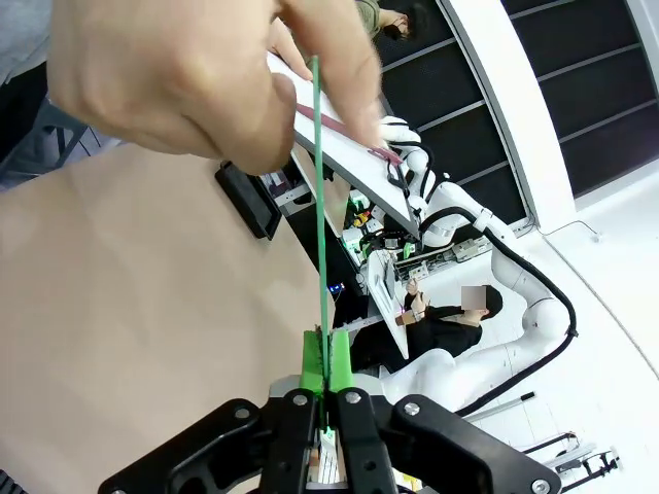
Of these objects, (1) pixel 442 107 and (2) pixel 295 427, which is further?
(1) pixel 442 107

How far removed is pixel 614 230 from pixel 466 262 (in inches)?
81.60

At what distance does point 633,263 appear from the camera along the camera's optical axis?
3074 mm

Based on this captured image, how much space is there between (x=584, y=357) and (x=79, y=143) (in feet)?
12.80

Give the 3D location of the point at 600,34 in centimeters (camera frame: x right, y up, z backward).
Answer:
(375.5, 301.4, -350.3)

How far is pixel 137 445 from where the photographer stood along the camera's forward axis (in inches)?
12.34

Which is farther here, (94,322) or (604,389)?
(604,389)

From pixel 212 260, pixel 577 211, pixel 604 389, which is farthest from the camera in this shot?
pixel 577 211

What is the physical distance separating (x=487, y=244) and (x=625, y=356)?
8.843 feet

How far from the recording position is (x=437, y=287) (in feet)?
15.39

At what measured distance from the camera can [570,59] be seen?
376.3cm

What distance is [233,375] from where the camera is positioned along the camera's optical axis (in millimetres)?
518

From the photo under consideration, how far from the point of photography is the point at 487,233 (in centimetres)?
89.5

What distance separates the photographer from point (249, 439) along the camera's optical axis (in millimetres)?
97

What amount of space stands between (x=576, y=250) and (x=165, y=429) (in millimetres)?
4770

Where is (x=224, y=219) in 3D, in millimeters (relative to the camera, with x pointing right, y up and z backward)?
(-195, 62, -680)

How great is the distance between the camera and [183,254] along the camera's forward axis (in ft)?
1.73

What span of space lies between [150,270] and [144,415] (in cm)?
18.9

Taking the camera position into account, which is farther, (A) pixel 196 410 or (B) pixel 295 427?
(A) pixel 196 410

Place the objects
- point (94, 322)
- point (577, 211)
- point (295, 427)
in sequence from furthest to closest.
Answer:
point (577, 211)
point (94, 322)
point (295, 427)

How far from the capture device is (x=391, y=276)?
2.65m

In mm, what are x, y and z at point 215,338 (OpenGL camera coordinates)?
(-165, -125, -519)

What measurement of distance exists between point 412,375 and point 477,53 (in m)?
4.34
